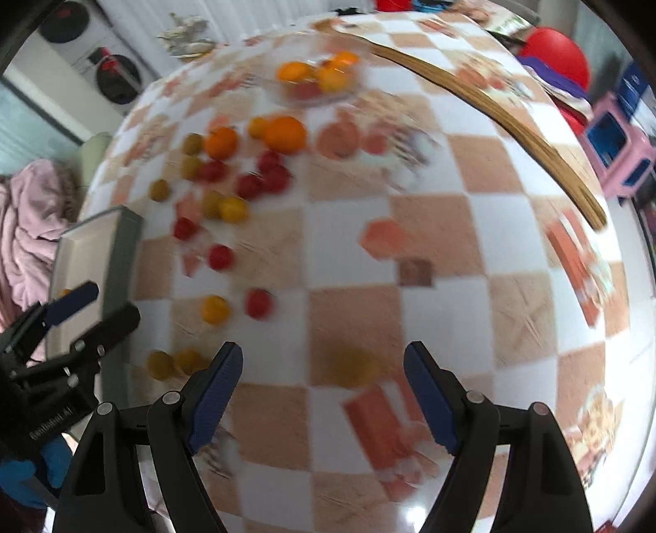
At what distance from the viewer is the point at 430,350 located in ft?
0.489

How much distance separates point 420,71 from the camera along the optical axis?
217 mm

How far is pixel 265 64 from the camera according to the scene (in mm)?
282

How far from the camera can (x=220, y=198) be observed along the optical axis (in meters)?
0.196

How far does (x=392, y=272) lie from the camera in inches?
6.63

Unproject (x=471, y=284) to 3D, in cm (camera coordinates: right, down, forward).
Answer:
(9.9, 1.1, 15.5)

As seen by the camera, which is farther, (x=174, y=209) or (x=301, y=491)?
(x=174, y=209)

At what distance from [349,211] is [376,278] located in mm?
55

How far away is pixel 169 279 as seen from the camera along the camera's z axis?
0.669 ft

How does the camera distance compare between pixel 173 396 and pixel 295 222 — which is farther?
pixel 295 222

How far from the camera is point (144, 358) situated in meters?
0.187

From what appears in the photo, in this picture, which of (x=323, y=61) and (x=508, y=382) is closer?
(x=508, y=382)

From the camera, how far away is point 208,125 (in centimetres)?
26.2

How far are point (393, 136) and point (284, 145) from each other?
0.311 feet

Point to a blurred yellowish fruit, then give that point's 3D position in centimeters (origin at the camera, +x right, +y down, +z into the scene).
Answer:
(349, 364), at (1.4, 6.3, 15.6)

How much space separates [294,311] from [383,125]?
0.595 feet

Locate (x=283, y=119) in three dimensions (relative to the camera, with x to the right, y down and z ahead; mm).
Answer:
(-36, -123, 187)

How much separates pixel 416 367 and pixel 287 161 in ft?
0.634
